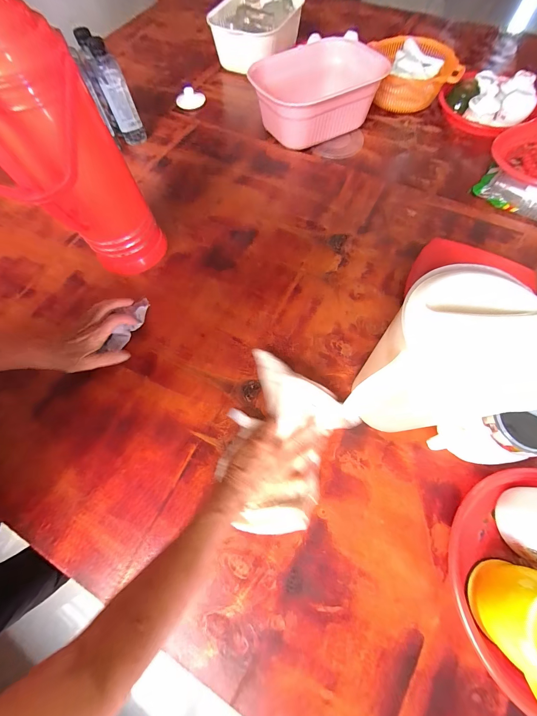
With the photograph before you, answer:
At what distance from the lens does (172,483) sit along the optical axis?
395 millimetres

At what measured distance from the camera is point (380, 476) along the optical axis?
15.28 inches

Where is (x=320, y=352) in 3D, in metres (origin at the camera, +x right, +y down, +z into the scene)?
(0.089, -0.009, 0.464)

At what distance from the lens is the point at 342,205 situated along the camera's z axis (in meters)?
0.597

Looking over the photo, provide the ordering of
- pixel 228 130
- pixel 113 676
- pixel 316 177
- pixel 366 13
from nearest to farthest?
pixel 113 676 < pixel 316 177 < pixel 228 130 < pixel 366 13

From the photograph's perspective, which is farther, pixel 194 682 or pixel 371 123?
pixel 194 682

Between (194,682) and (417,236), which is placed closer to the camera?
(417,236)

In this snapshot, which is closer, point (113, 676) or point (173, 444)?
point (113, 676)

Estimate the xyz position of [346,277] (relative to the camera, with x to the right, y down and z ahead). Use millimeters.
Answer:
(153, -157, 525)

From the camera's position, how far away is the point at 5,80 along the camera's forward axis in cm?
27.9

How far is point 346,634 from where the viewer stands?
325 millimetres

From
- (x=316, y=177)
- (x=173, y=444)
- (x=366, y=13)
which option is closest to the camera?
(x=173, y=444)

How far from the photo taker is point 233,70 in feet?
2.819

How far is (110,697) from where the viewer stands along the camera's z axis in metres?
0.195

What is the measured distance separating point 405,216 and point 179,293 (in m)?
0.509

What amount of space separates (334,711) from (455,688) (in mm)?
143

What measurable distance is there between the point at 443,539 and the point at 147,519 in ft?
1.324

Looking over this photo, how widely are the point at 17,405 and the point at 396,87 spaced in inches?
43.86

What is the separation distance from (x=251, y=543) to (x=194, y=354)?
11.78 inches

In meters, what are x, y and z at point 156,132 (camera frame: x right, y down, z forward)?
(-0.296, -0.597, 0.712)

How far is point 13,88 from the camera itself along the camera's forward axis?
0.929ft

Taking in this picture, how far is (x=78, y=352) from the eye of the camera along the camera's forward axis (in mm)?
417

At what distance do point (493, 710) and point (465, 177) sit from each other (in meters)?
1.008
